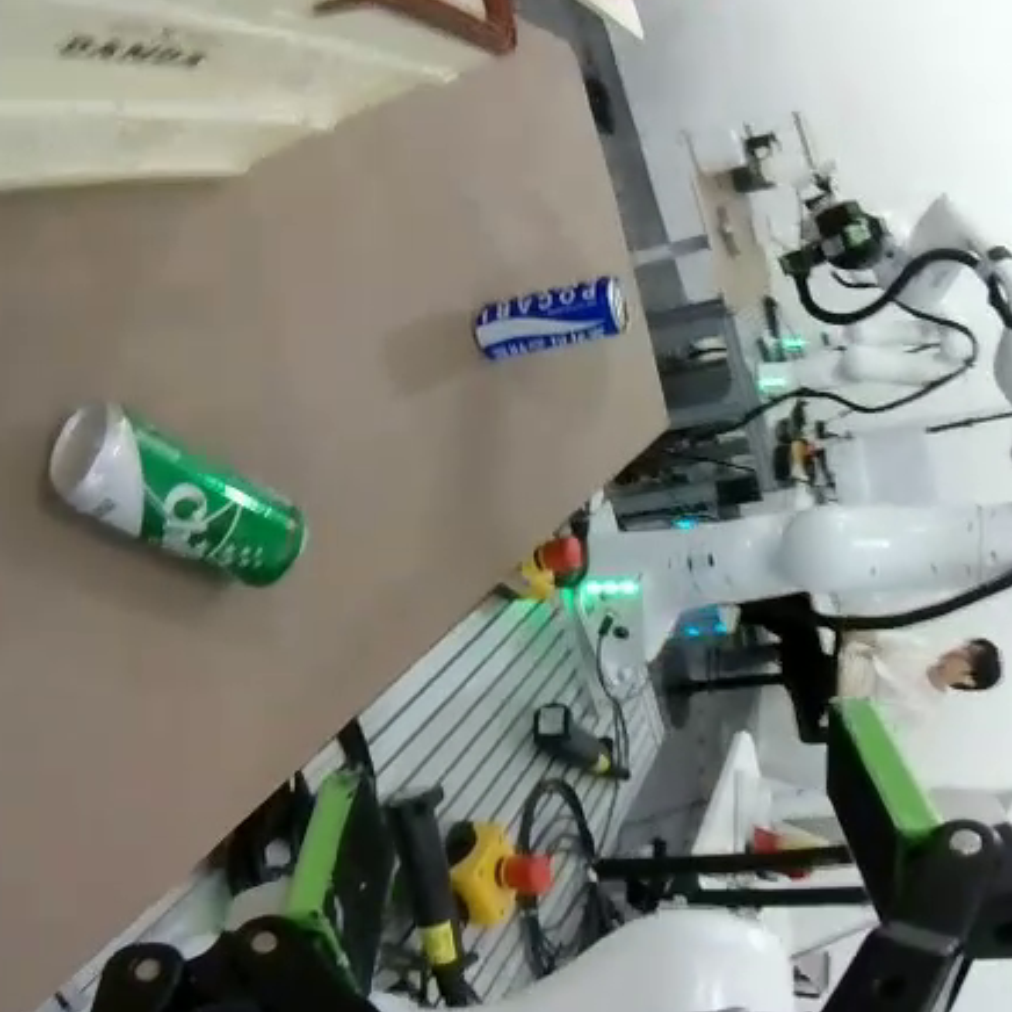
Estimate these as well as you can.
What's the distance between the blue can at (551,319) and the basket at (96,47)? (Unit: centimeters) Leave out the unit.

50.5

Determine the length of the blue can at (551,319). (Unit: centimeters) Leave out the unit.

14.1

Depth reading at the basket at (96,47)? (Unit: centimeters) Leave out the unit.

23.7

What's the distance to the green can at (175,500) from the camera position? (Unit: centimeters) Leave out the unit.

36.0

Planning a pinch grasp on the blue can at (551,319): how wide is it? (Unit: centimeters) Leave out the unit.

5.3

